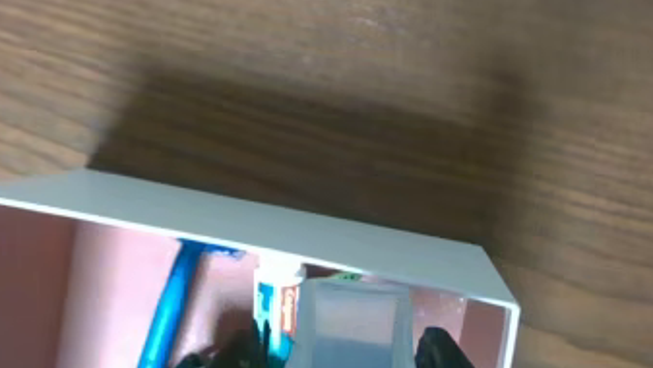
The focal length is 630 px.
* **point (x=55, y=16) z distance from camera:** 296 millimetres
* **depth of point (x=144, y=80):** 294 millimetres
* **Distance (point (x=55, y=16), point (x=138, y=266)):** 125 millimetres
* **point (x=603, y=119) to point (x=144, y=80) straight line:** 209 millimetres
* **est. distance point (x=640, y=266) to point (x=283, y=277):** 156 millimetres
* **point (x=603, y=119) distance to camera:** 271 millimetres
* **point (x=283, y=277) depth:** 263 millimetres
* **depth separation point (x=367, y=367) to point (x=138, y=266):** 213 millimetres
